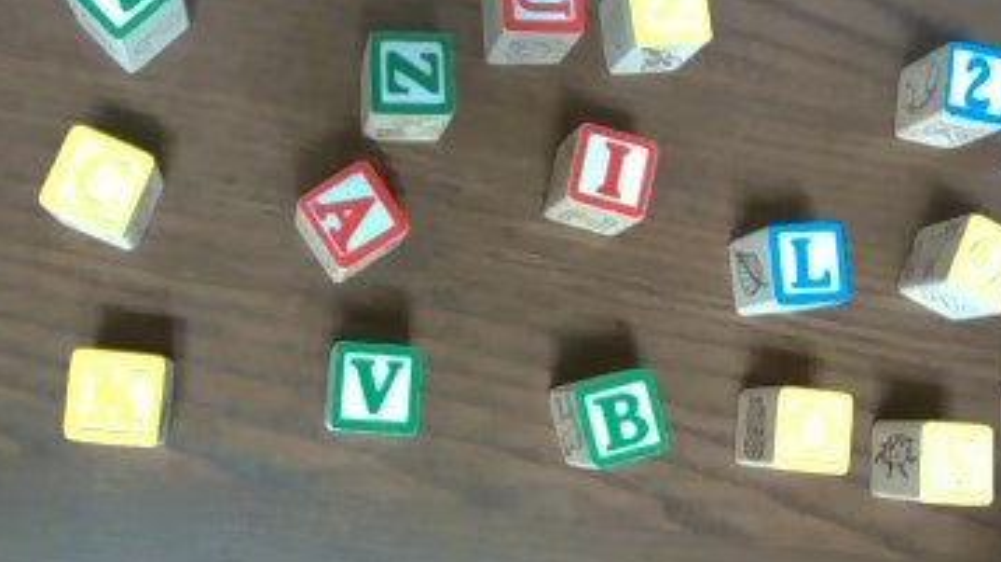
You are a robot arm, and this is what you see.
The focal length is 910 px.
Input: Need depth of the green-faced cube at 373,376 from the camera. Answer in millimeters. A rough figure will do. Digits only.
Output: 310
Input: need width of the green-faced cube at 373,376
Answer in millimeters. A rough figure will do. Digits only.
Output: 31
